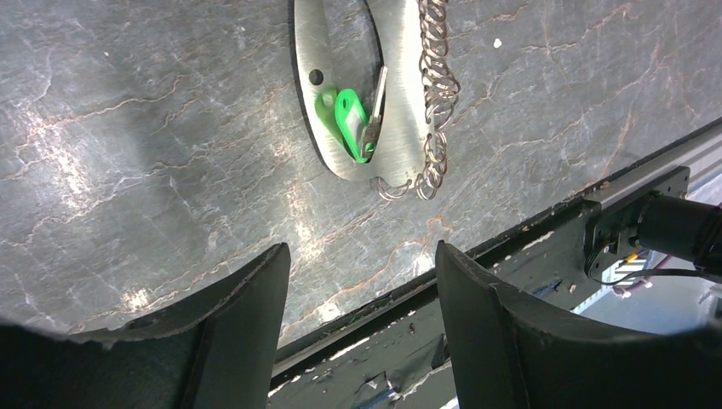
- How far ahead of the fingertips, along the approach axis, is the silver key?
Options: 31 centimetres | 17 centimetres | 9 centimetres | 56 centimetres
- 9 centimetres
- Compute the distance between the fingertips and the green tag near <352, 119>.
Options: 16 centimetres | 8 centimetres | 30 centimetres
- 8 centimetres
